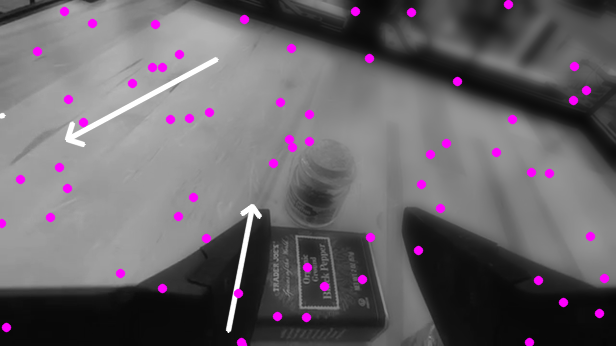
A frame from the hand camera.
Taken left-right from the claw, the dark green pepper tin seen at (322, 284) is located 2 mm left.
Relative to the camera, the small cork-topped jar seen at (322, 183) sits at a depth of 197 mm.
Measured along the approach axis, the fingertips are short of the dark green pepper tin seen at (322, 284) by 38 mm.
